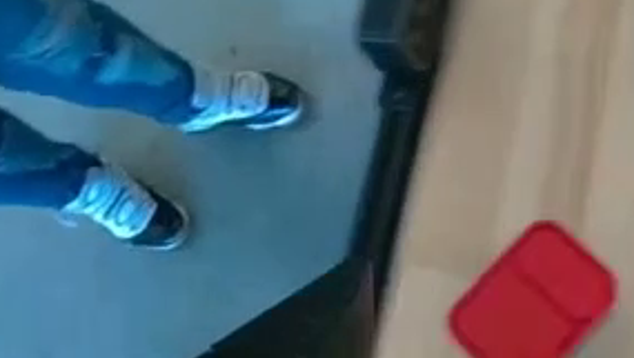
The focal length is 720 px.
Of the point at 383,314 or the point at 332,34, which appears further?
the point at 332,34

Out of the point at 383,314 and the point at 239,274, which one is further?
the point at 239,274

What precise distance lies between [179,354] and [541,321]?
119.2 centimetres

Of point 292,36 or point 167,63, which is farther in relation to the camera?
point 292,36

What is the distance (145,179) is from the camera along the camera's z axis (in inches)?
59.60

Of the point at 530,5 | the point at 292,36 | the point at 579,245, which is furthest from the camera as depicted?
the point at 292,36

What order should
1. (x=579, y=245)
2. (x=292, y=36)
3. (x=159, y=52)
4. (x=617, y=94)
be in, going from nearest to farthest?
(x=579, y=245), (x=617, y=94), (x=159, y=52), (x=292, y=36)

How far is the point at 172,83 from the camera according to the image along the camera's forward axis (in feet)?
4.222

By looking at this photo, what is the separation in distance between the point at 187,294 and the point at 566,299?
1.197m

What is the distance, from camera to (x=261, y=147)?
1433 mm

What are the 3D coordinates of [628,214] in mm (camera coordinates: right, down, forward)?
(162, 19, 354)

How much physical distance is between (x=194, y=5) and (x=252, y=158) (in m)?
0.372

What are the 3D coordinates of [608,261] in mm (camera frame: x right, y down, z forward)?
(150, 43, 352)

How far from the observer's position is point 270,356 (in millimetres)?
76

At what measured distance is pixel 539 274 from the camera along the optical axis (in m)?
0.286

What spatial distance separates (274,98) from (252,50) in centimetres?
15.1

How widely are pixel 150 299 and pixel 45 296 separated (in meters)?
0.228

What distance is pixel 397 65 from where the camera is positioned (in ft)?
1.278

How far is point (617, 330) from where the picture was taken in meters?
0.342

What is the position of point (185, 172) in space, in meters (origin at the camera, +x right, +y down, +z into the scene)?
(-0.245, -0.014, 1.484)

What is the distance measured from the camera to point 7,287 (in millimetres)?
1571

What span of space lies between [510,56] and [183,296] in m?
1.115

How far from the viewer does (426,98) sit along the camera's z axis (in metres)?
0.414
